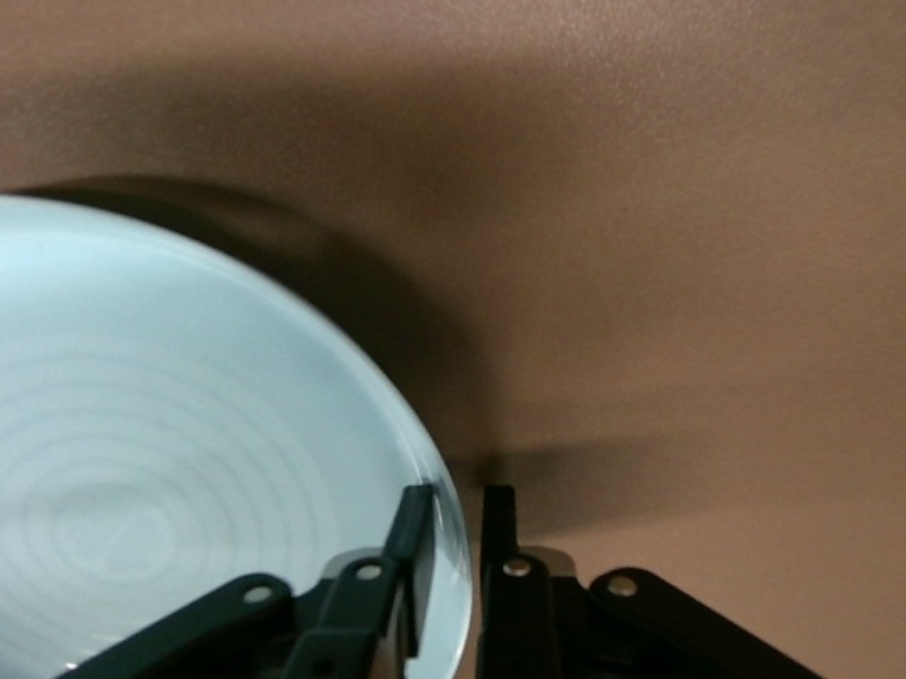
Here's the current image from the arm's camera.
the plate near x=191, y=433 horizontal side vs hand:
left
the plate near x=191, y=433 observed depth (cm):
15.2
